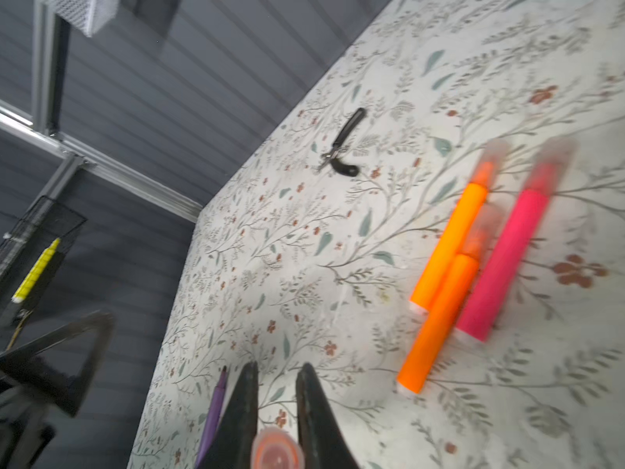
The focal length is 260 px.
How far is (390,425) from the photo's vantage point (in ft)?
0.65

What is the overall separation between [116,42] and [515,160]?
2.259ft

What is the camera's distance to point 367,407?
213mm

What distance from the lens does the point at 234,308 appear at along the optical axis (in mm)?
425

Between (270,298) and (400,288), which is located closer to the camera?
(400,288)

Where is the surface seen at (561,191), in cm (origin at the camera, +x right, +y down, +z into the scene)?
(15.1, -2.5, 18.2)

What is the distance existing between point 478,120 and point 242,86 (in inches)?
19.55

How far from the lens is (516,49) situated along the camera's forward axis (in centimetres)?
24.2

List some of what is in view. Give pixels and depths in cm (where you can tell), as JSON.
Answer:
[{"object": "purple pen", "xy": [216, 410]}, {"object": "translucent pen cap", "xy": [275, 451], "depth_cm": 6.0}]

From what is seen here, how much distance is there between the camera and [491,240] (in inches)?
7.60

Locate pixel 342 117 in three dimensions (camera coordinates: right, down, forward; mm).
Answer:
(43, -167, 404)

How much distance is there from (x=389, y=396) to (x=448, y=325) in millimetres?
67

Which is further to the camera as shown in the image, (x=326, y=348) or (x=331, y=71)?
(x=331, y=71)

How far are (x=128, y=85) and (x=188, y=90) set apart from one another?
139 millimetres

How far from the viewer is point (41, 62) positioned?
1.573 ft

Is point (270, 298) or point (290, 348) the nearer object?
point (290, 348)

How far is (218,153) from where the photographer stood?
0.71m

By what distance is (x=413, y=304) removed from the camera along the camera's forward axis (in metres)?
0.20
